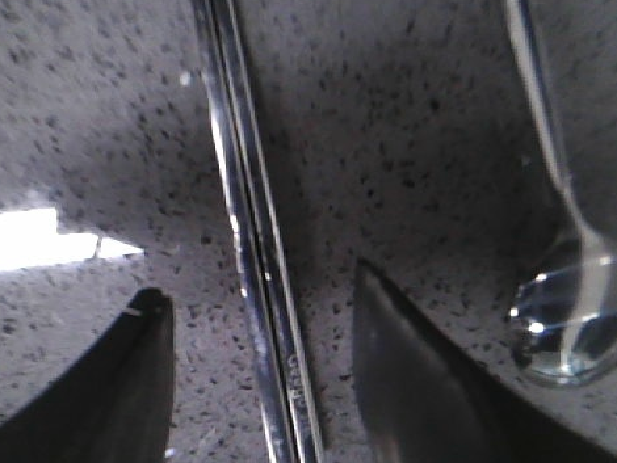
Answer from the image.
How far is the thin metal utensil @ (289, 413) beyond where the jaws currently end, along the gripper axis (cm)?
3.8 centimetres in the pointing direction.
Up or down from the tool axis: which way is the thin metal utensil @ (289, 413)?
It's down.
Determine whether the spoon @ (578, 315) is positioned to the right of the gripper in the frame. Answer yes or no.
Yes.
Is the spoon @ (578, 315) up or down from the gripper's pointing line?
Move down.
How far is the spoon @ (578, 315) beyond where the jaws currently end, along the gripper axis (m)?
0.047 metres in the pointing direction.
